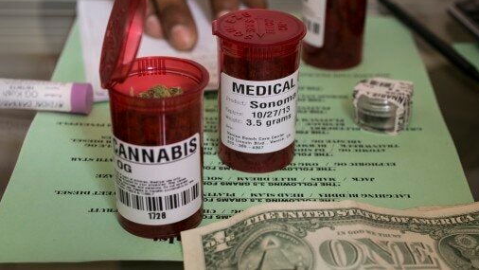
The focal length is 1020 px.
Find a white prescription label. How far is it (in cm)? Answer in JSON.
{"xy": [158, 181], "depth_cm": 42.8}
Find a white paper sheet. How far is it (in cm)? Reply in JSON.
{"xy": [149, 45], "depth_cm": 61.2}
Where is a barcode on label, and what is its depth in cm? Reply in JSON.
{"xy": [158, 201], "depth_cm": 43.3}
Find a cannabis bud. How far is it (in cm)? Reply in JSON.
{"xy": [161, 92], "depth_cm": 43.1}
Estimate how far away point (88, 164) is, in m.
0.495
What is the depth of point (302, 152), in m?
0.519
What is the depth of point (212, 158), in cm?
50.9
